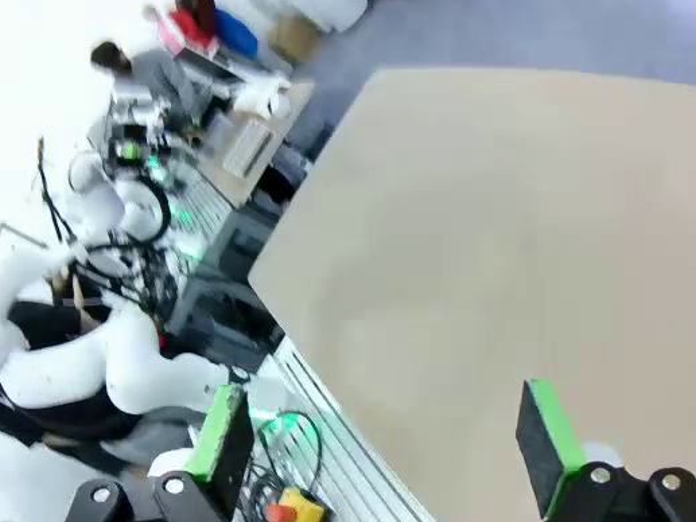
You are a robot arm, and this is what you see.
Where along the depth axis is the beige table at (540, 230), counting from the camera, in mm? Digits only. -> 564
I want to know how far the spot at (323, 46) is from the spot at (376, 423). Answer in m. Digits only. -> 4.416
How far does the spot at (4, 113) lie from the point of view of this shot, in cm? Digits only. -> 346.3
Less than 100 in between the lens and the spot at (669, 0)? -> Yes
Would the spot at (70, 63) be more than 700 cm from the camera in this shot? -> No
